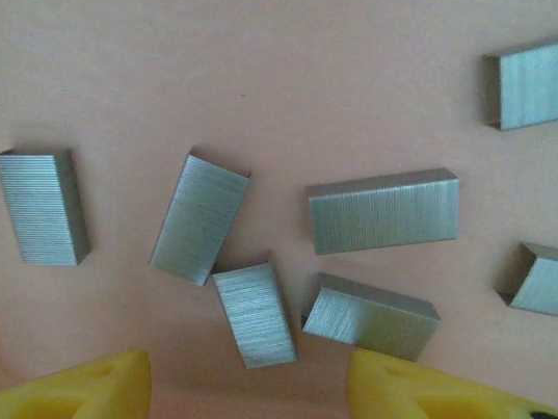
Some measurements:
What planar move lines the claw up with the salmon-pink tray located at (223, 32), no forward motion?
0.5 cm to the left, then 7.0 cm up

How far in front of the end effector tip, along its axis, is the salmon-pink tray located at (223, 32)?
roughly 1.0 cm

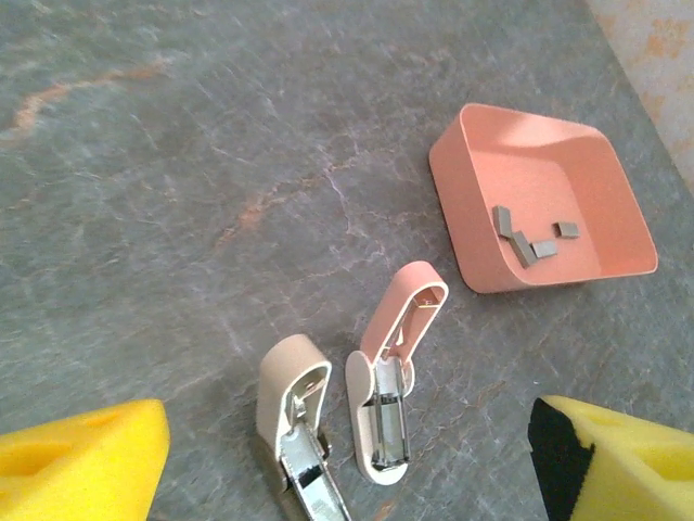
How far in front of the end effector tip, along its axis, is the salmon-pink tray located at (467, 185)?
roughly 20.0 cm

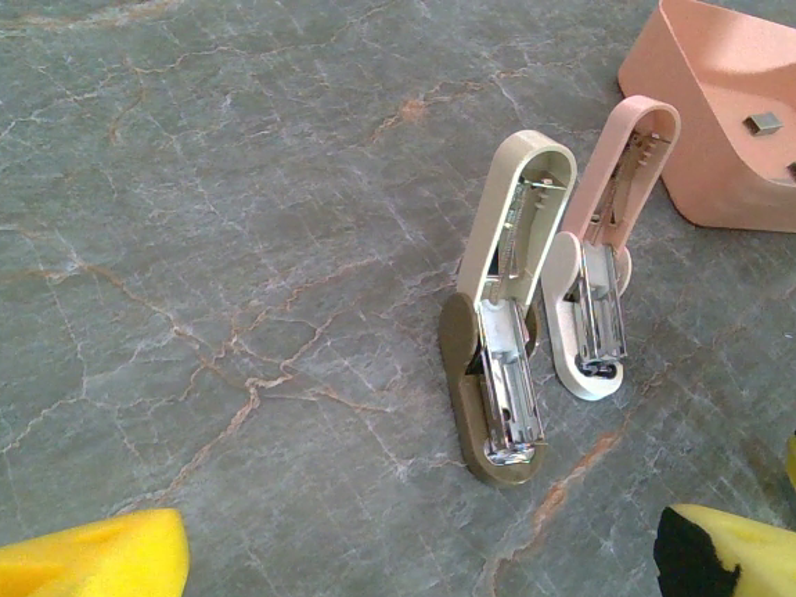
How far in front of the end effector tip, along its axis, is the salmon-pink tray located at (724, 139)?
roughly 19.8 cm

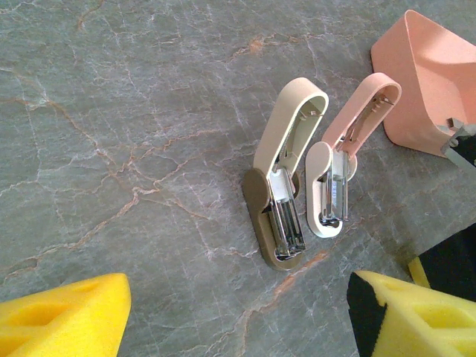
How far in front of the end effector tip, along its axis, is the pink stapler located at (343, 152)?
roughly 13.2 cm

